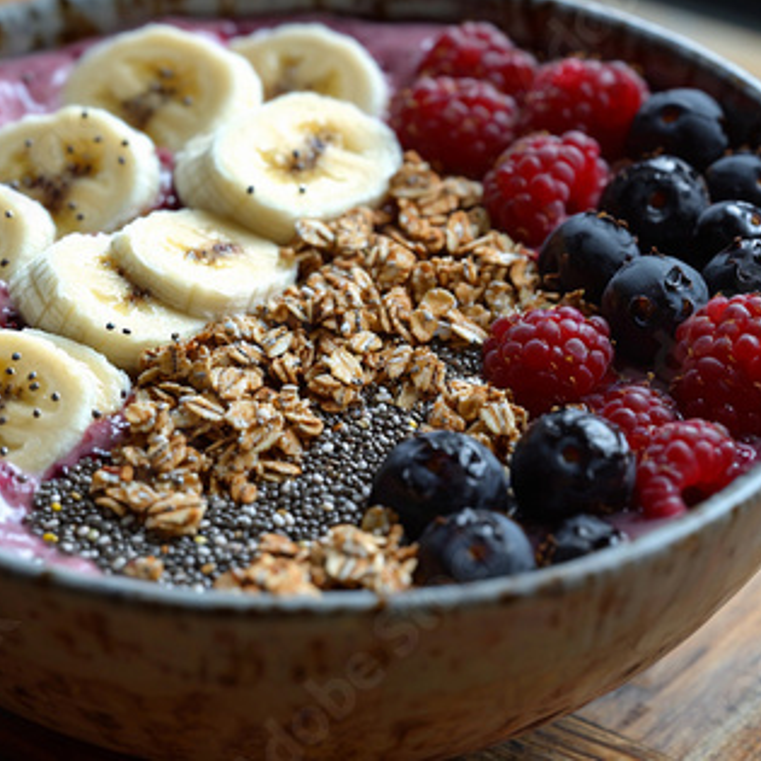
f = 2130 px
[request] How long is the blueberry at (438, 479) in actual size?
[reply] 0.017m
